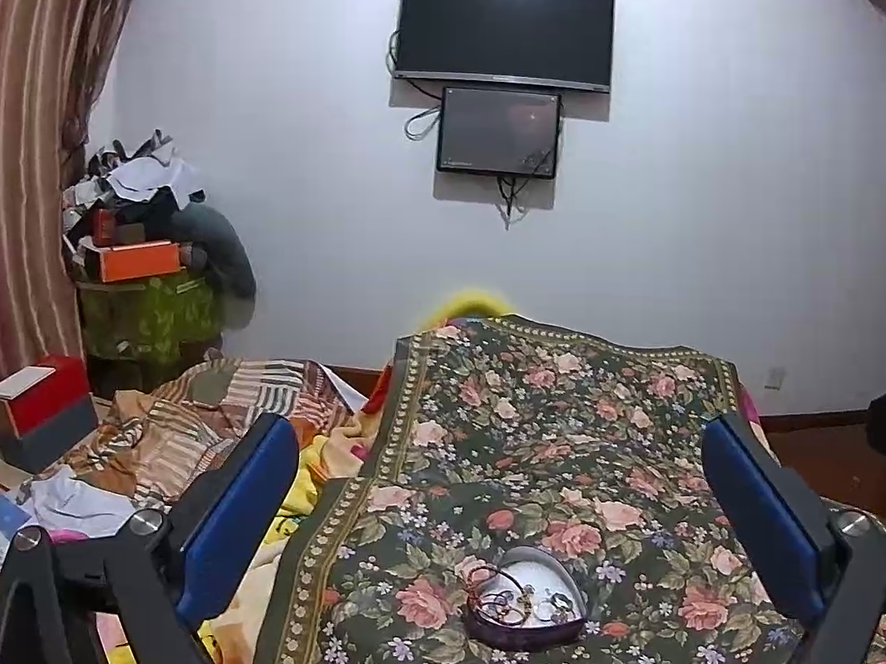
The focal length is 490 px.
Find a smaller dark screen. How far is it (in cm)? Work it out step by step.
Location: (499, 130)
Opposite edges: (440, 127), (557, 136)
Size in pixels = √((557 - 440)² + (136 - 127)²) = 117 px
Physical size ≈ 38.7 cm
Distance = focal length · physical size / size in pixels = 490 · 38.7 / 117 = 162.1 cm
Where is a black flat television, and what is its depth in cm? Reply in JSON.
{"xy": [504, 28], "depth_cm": 151.5}
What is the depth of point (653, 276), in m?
1.75
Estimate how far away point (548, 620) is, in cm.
33.8
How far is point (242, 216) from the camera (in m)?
1.68
